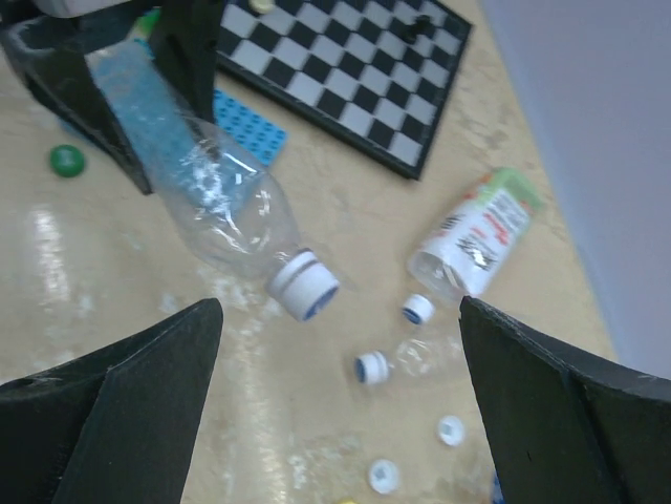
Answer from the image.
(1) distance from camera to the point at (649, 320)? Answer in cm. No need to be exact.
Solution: 56
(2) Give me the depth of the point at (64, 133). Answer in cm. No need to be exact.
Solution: 40
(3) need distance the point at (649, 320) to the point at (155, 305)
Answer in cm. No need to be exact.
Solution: 62
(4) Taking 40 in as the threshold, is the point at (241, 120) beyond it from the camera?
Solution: no
